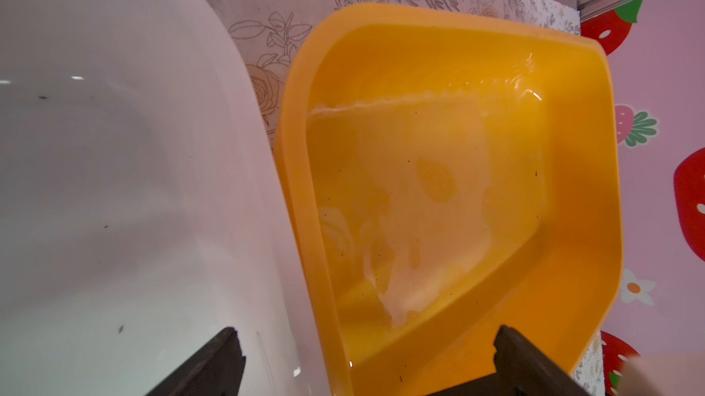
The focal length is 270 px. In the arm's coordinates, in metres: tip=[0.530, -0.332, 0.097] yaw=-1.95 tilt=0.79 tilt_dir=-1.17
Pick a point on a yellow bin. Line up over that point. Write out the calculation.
Yellow bin: pixel (454, 186)
Going straight down, the gripper lands at: (301, 283)
Gap right in the image ≈ 0.131 m
Gap up in the image ≈ 0.054 m
Image right, in the arm's axes = (cos(yaw), sin(yaw)) = (cos(-1.95), sin(-1.95)) = (-0.370, -0.929)
Image up, in the arm's axes = (-sin(yaw), cos(yaw)) = (0.929, -0.370)
Move = gap right · image right + gap up · image up = 0.131 · (-0.370, -0.929) + 0.054 · (0.929, -0.370) = (0.002, -0.142) m
New position = tip + move = (0.530, -0.332) + (0.002, -0.142) = (0.532, -0.474) m
Distance to move = √(0.002² + (-0.142)²) = 0.142 m
Already lined up (within 0.02 m)? 0.142 ≥ 0.02, so no
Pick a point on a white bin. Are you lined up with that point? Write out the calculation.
White bin: pixel (124, 186)
Going straight down, the gripper lands at: (301, 283)
Gap right in the image ≈ -0.076 m
Gap up in the image ≈ 0.051 m
Image right, in the arm's axes = (cos(yaw), sin(yaw)) = (cos(-1.95), sin(-1.95)) = (-0.370, -0.929)
Image up, in the arm's axes = (-sin(yaw), cos(yaw)) = (0.929, -0.370)
Move = gap right · image right + gap up · image up = -0.076 · (-0.370, -0.929) + 0.051 · (0.929, -0.370) = (0.075, 0.052) m
New position = tip + move = (0.530, -0.332) + (0.075, 0.052) = (0.605, -0.280) m
Distance to move = √(0.075² + 0.052²) = 0.091 m
Lined up (within 0.02 m)? 0.091 ≥ 0.02, so no
